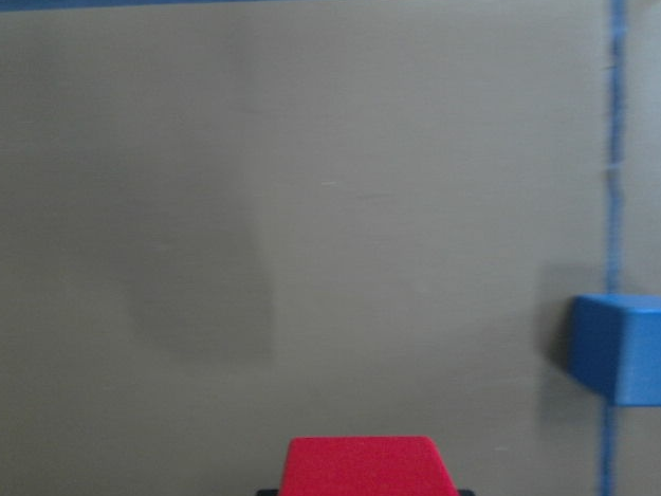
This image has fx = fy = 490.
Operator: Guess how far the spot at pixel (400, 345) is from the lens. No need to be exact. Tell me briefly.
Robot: Somewhere near 288 mm.
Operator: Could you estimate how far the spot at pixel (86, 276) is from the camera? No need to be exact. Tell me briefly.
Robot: It's roughly 275 mm from the lens.
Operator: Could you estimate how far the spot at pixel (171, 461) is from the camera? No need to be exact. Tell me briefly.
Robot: 285 mm or so.
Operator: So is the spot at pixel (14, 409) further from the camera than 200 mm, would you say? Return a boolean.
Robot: True
